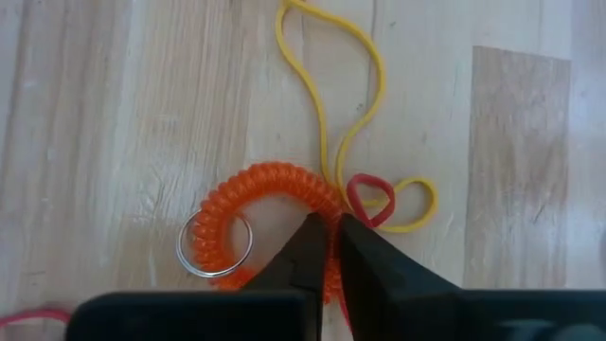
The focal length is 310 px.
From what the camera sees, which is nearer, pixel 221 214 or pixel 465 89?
pixel 221 214

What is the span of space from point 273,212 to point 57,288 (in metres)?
0.073

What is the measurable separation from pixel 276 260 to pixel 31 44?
10.7 cm

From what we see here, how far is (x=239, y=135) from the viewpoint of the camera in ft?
0.357

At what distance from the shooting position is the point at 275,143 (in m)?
0.111

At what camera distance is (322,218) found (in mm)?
103

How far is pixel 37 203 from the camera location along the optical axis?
3.85 inches

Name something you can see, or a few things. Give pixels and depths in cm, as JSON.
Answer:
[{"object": "orange coil", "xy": [256, 193], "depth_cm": 10.4}]

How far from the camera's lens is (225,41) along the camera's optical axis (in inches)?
4.31

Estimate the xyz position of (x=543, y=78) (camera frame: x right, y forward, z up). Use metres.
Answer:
(0.102, 0.129, 0.041)

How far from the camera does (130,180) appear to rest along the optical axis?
0.337 feet

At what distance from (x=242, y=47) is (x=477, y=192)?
0.350ft

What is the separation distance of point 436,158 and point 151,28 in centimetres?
11.5

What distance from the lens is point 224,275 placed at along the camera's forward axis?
0.344 feet

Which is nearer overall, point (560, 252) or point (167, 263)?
point (167, 263)

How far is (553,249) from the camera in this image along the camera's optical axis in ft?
0.415

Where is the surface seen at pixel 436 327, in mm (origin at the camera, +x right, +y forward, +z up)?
(18, 41, -21)
